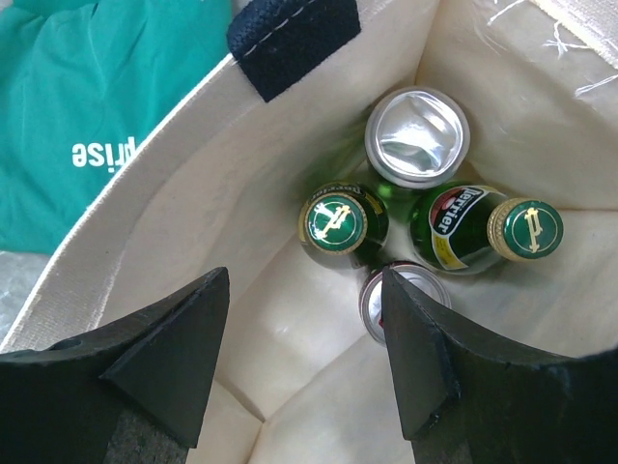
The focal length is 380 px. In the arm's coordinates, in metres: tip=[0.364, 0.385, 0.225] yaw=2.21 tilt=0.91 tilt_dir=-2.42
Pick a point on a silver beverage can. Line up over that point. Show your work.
Silver beverage can: at (417, 132)
Where the gripper would land: (331, 259)
Offset right in the picture ≈ 0.053 m
Offset up in the picture ≈ 0.071 m
Picture right, in the arm's axes = (cos(yaw), sin(yaw)) = (cos(2.21), sin(2.21)) = (-0.597, 0.803)
Picture up, in the arm's axes = (-sin(yaw), cos(yaw)) = (-0.803, -0.597)
Move = offset right × picture right + offset up × picture up = 0.053 × (-0.597, 0.803) + 0.071 × (-0.803, -0.597) = (-0.089, 0.000) m
New position = tip + move = (0.364, 0.385) + (-0.089, 0.000) = (0.275, 0.385) m
Distance to move = √((-0.089)² + 0.000²) = 0.089 m
Lined up before moving (within 0.02 m)? 0.089 ≥ 0.02, so no
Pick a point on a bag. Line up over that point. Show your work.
Bag: at (303, 387)
Where the gripper would land: (331, 259)
Offset right in the picture ≈ -0.031 m
Offset up in the picture ≈ -0.124 m
Picture right, in the arm's axes = (cos(yaw), sin(yaw)) = (cos(2.21), sin(2.21)) = (-0.597, 0.803)
Picture up, in the arm's axes = (-sin(yaw), cos(yaw)) = (-0.803, -0.597)
Move = offset right × picture right + offset up × picture up = -0.031 × (-0.597, 0.803) + (-0.124) × (-0.803, -0.597) = (0.118, 0.049) m
New position = tip + move = (0.364, 0.385) + (0.118, 0.049) = (0.482, 0.434) m
Distance to move = √(0.118² + 0.049²) = 0.128 m
Lined up before moving (within 0.02 m)? 0.128 ≥ 0.02, so no
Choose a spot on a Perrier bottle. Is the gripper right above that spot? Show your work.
Perrier bottle: at (466, 226)
Where the gripper would land: (331, 259)
Offset right in the picture ≈ 0.081 m
Offset up in the picture ≈ 0.022 m
Picture right, in the arm's axes = (cos(yaw), sin(yaw)) = (cos(2.21), sin(2.21)) = (-0.597, 0.803)
Picture up, in the arm's axes = (-sin(yaw), cos(yaw)) = (-0.803, -0.597)
Move = offset right × picture right + offset up × picture up = 0.081 × (-0.597, 0.803) + 0.022 × (-0.803, -0.597) = (-0.066, 0.052) m
New position = tip + move = (0.364, 0.385) + (-0.066, 0.052) = (0.298, 0.437) m
Distance to move = √((-0.066)² + 0.052²) = 0.084 m
Lined up (within 0.02 m)? 0.084 ≥ 0.02, so no
